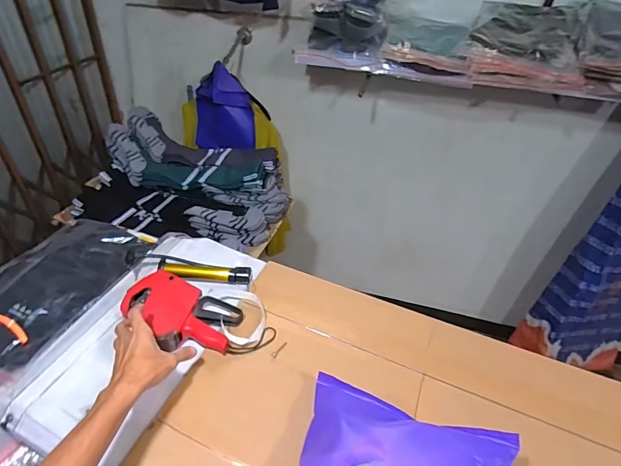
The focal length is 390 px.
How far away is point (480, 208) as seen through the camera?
1.731 m

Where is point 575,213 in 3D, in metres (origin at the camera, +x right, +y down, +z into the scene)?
(1.044, -0.077, 1.602)

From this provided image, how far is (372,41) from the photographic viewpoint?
1.318 m

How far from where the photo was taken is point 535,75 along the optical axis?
1118 millimetres

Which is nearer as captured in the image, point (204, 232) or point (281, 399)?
point (281, 399)

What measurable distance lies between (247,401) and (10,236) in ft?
5.488

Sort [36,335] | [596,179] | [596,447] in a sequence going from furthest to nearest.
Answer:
[596,179] > [36,335] > [596,447]

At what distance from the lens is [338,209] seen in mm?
1885

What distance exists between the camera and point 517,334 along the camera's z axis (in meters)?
1.615

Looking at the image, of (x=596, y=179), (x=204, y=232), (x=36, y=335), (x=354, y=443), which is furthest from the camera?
(x=596, y=179)

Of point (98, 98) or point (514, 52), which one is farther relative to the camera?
point (98, 98)

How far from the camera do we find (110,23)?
1660mm

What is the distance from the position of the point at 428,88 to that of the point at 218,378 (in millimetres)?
1334

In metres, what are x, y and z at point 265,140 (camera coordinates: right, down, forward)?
(-0.174, -0.352, 1.458)

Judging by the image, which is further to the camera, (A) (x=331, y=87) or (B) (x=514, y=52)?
(A) (x=331, y=87)

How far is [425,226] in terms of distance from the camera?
1.854 metres

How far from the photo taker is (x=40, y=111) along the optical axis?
1.659 meters

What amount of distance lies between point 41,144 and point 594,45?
6.886ft

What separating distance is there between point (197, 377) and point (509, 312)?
1642 millimetres

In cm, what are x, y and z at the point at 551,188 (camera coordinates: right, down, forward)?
(94.6, -17.5, 158.9)

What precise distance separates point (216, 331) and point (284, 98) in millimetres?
1258

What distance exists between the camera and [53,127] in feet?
5.656

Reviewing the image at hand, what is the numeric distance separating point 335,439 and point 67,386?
45.2cm
